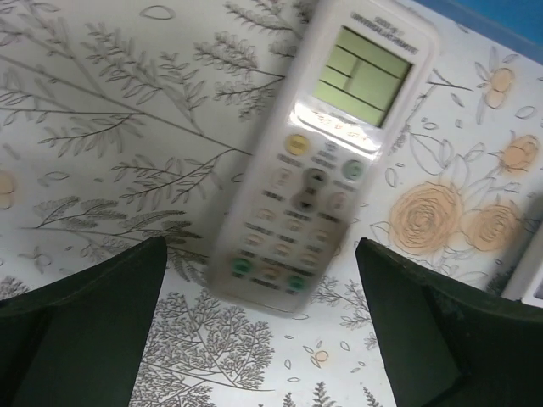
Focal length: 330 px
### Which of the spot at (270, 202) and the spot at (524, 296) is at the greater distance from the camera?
I think the spot at (524, 296).

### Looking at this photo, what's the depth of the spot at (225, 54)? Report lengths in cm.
13.1 centimetres.

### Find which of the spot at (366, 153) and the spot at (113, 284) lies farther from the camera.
the spot at (366, 153)

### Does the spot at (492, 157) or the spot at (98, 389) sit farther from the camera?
Farther: the spot at (492, 157)

